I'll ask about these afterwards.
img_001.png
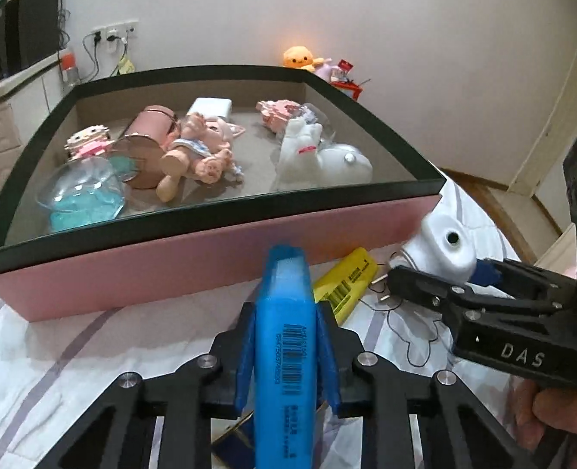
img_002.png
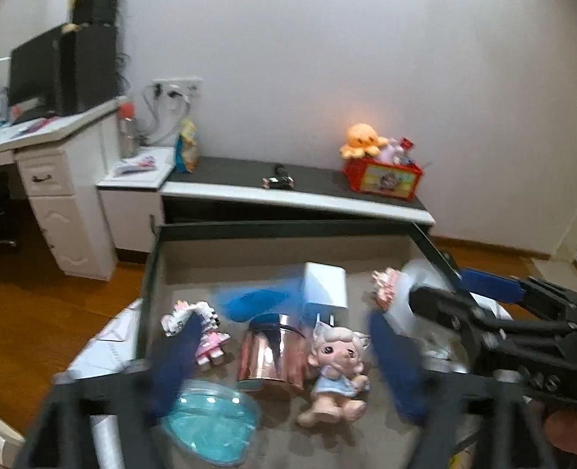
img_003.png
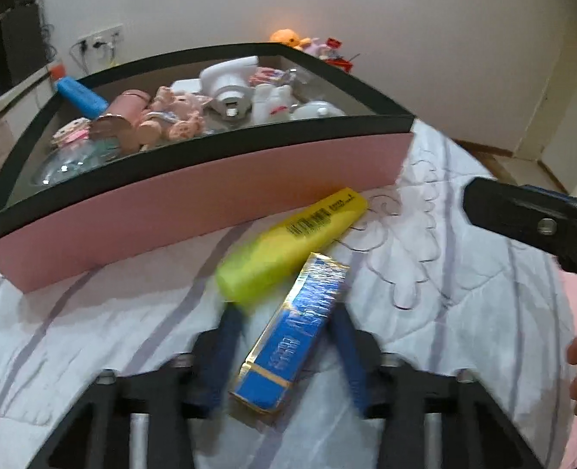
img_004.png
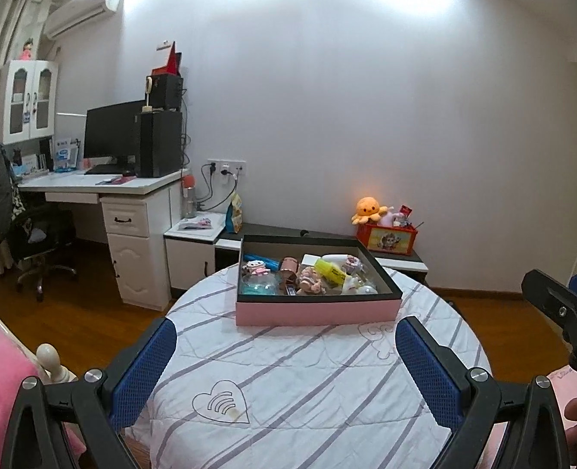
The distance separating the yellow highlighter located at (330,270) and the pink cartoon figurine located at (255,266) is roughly 14.6cm.
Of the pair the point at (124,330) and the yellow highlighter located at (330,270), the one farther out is the point at (124,330).
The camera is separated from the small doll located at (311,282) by 47.2cm.
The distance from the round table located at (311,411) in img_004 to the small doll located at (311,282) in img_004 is 24.3cm.
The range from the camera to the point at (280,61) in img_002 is 98.9cm.
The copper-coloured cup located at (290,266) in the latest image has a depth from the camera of 49.7cm.
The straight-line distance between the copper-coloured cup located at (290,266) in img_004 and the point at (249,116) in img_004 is 126.1cm.
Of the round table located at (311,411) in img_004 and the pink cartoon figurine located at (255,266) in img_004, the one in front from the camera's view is the round table.
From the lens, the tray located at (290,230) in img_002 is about 25.7cm away.
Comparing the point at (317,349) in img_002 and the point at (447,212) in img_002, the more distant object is the point at (447,212) in img_002.
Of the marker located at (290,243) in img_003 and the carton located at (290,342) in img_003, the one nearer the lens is the carton.
